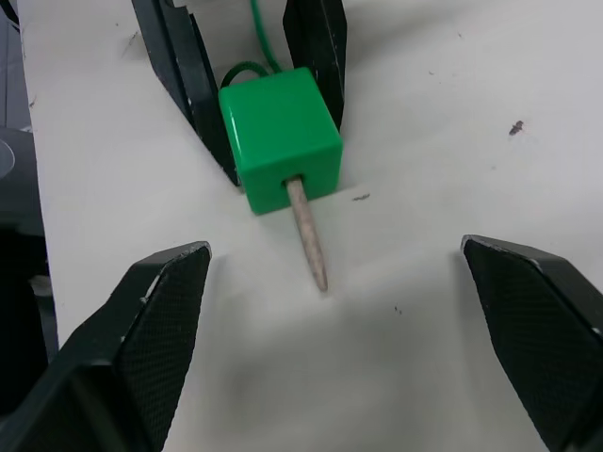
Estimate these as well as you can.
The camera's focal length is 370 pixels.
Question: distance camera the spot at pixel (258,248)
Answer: ~11.8 cm.

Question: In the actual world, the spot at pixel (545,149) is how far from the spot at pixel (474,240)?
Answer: ~5.9 cm.

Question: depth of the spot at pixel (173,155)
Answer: ~13.1 cm.

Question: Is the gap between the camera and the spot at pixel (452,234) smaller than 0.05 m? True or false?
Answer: False.

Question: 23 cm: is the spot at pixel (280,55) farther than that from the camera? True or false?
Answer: False.

